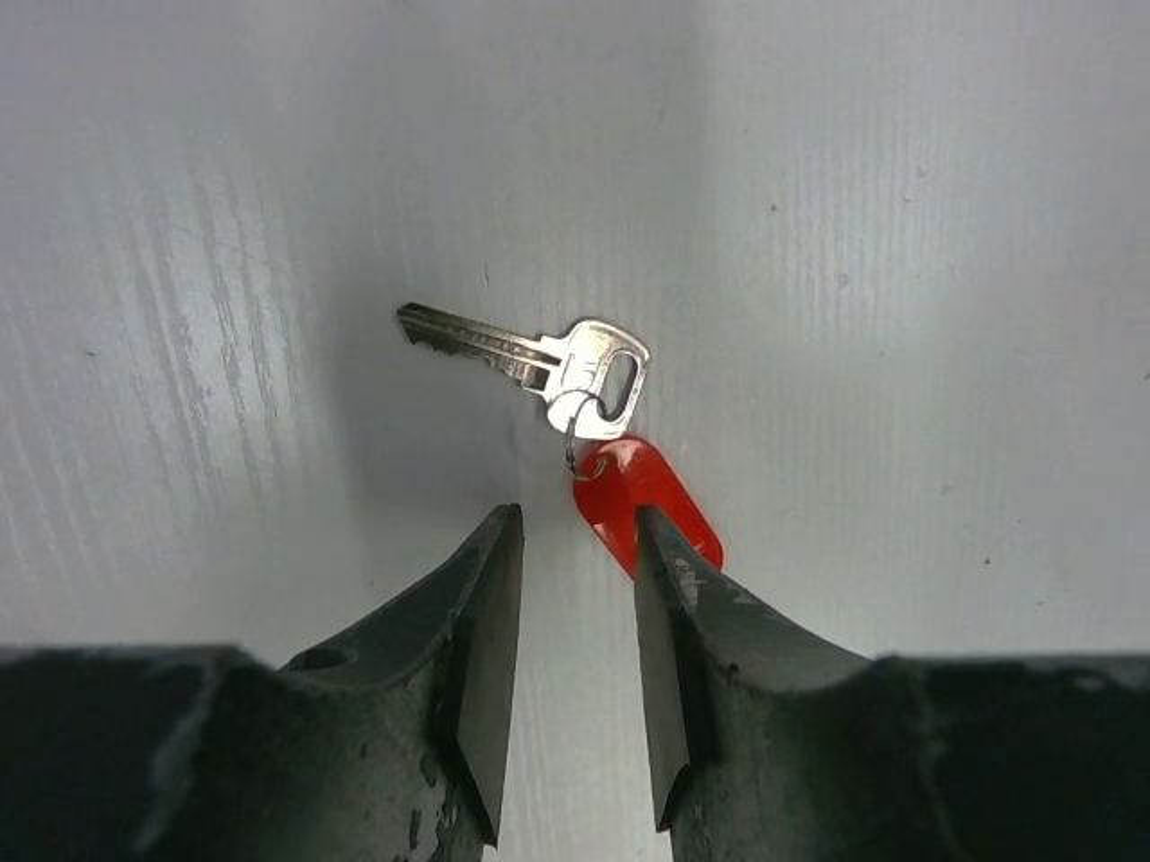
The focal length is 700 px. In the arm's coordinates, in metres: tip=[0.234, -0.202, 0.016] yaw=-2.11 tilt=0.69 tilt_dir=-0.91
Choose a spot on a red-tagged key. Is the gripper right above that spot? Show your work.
Red-tagged key: pixel (636, 476)
Where the gripper would land: (567, 511)
Offset right in the picture ≈ 0.015 m
Offset up in the picture ≈ 0.008 m
Picture right, in the arm's axes = (cos(yaw), sin(yaw)) = (cos(-2.11), sin(-2.11)) = (-0.513, -0.858)
Picture up, in the arm's axes = (-sin(yaw), cos(yaw)) = (0.858, -0.513)
Move = offset right * picture right + offset up * picture up = 0.015 * (-0.513, -0.858) + 0.008 * (0.858, -0.513) = (-0.001, -0.017) m
New position = tip + move = (0.234, -0.202) + (-0.001, -0.017) = (0.233, -0.219) m
Distance to move = sqrt((-0.001)^2 + (-0.017)^2) = 0.017 m
Lined up (within 0.02 m)? 0.017 < 0.02, so yes
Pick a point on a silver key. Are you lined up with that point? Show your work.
Silver key: pixel (557, 369)
Where the gripper would land: (567, 511)
Offset right in the picture ≈ -0.002 m
Offset up in the picture ≈ 0.033 m
Picture right, in the arm's axes = (cos(yaw), sin(yaw)) = (cos(-2.11), sin(-2.11)) = (-0.513, -0.858)
Picture up, in the arm's axes = (-sin(yaw), cos(yaw)) = (0.858, -0.513)
Move = offset right * picture right + offset up * picture up = -0.002 * (-0.513, -0.858) + 0.033 * (0.858, -0.513) = (0.029, -0.015) m
New position = tip + move = (0.234, -0.202) + (0.029, -0.015) = (0.263, -0.217) m
Distance to move = sqrt(0.029^2 + (-0.015)^2) = 0.033 m
Lined up (within 0.02 m)? 0.033 >= 0.02, so no
